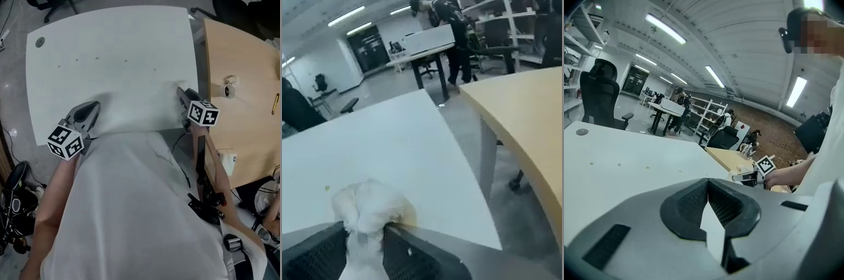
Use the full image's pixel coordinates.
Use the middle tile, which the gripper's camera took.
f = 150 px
Of the spot at (349, 12) and the spot at (329, 133), the camera is closer to the spot at (329, 133).
The spot at (311, 33) has a depth from the camera of 3559 mm.
Of the spot at (416, 189) and the spot at (308, 254), the more remote from the camera is the spot at (416, 189).
The spot at (438, 129) sits 257 mm from the camera.
Along the camera's viewing axis, the spot at (444, 36) is 1807 mm out.
